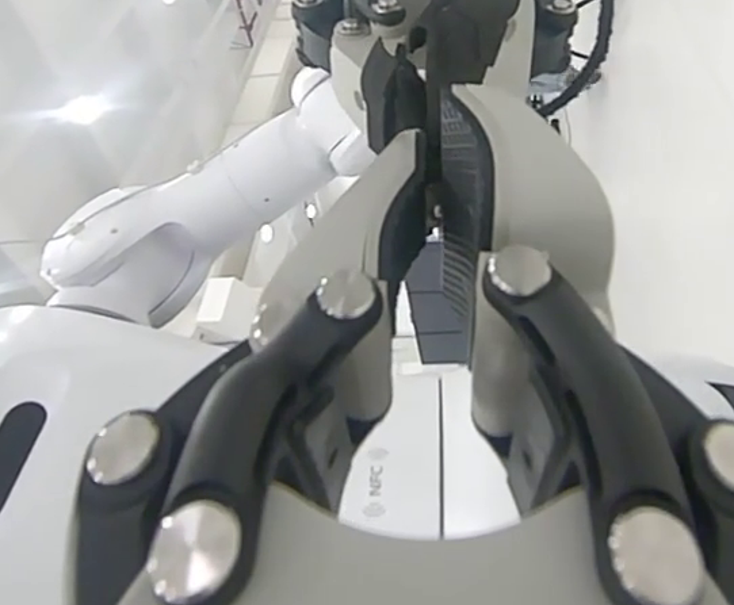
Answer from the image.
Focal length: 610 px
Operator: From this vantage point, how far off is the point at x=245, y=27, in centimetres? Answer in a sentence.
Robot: From the viewpoint of this photo, the point at x=245, y=27 is 729.5 cm away.
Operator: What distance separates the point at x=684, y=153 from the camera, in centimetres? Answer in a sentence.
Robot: The point at x=684, y=153 is at a depth of 220.7 cm.
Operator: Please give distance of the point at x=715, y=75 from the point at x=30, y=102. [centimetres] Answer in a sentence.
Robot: Measured point to point, the point at x=715, y=75 and the point at x=30, y=102 are 533.9 cm apart.
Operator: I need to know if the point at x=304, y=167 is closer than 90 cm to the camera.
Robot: Yes
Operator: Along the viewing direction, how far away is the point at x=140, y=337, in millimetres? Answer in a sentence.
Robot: In camera coordinates, the point at x=140, y=337 has a depth of 500 mm.
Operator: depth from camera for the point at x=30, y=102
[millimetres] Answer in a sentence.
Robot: Measured from the camera, the point at x=30, y=102 is 5163 mm away.
